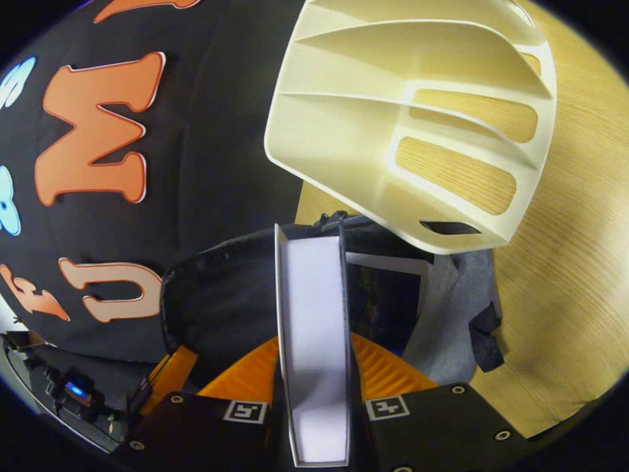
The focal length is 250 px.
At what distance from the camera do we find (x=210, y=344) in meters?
0.226

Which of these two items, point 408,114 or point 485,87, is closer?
point 485,87

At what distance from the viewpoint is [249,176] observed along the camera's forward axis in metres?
0.568

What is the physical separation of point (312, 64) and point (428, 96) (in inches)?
6.15

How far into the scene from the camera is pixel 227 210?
59.1 centimetres

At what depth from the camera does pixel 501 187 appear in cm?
18.7

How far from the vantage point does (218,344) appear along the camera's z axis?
22.8 centimetres

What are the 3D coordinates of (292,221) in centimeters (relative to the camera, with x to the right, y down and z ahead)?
(-6.4, -4.7, 70.9)

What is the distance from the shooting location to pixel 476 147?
20.6cm

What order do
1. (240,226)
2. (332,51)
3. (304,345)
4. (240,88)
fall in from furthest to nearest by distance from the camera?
(240,226) > (240,88) > (332,51) > (304,345)

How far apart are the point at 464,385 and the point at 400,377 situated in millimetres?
29

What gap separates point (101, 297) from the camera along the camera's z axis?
535 mm

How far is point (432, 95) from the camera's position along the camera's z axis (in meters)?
0.244

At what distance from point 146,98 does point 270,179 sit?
38.4 cm

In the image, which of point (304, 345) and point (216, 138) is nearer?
point (304, 345)

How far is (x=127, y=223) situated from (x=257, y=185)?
347 millimetres

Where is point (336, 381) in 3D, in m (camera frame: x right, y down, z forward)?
(0.011, 0.079, 0.098)
